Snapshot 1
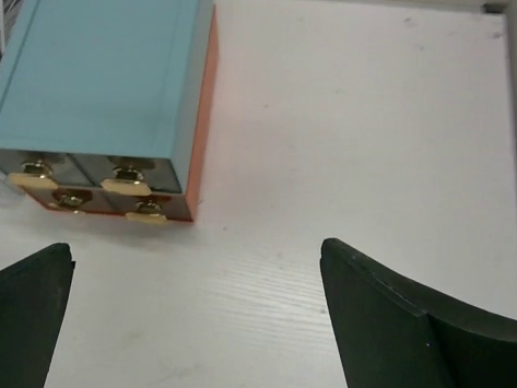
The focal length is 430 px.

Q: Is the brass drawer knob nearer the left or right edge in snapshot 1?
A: left
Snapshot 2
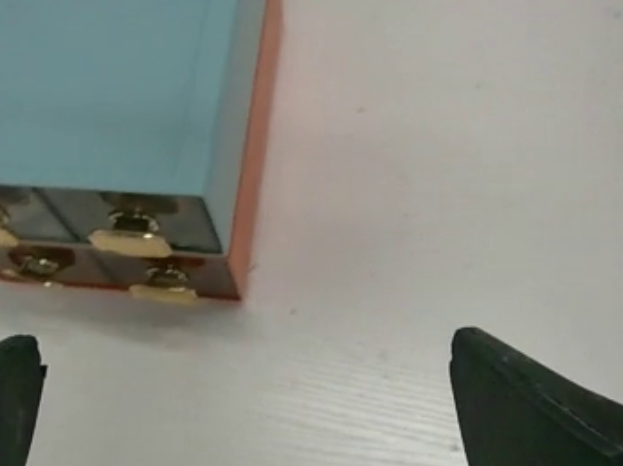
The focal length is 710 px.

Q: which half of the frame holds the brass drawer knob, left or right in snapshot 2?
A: left
